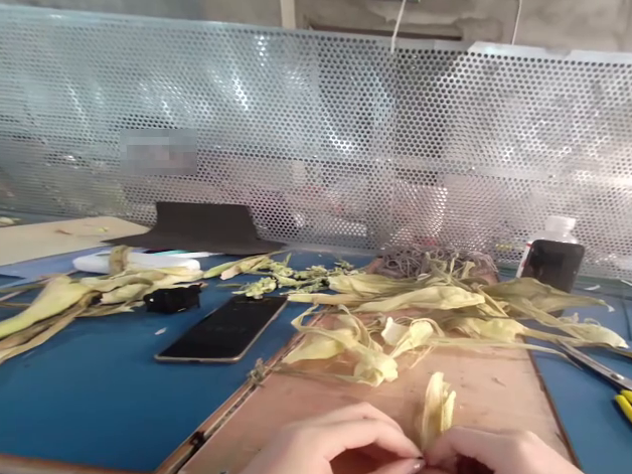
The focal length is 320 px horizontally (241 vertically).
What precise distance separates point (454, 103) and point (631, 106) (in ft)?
0.973

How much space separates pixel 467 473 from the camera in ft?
0.496

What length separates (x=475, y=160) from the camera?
0.595m

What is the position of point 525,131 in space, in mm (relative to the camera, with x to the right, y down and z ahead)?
(370, -257, 549)

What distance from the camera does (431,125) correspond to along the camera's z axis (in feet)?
2.024

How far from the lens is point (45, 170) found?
1.134 meters

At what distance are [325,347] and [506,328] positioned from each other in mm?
214

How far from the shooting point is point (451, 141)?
60.9 centimetres

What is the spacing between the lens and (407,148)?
2.116 feet

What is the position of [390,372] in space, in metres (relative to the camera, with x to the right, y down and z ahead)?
(0.064, 0.167, 0.272)

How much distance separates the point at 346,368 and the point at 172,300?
0.809 ft

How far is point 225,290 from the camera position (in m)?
0.507

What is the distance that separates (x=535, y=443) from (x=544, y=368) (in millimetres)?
177

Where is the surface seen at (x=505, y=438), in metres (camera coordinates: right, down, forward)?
(0.098, 0.145, 0.132)

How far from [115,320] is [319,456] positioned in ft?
1.202

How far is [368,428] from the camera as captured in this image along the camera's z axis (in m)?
0.161

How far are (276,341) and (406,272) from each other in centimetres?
30.6

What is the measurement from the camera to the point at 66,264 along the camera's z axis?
633mm
